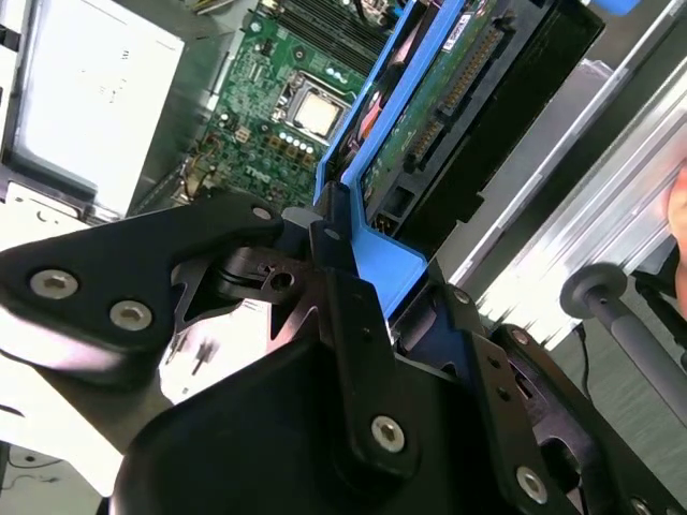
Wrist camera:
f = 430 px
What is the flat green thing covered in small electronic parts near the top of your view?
It's a circuit board.
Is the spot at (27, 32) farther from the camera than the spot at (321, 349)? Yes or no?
Yes.
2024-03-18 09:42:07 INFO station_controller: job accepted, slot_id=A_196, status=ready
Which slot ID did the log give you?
The slot ID in the log is A_196.
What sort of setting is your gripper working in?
It's working over the open inside of a computer or similar electronic equipment.
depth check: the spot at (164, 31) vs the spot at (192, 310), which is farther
spot at (164, 31)
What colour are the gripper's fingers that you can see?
The gripper's fingers are black.
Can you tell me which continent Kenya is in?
Kenya is in Africa.
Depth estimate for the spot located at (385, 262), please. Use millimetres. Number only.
133
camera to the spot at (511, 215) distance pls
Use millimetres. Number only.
295
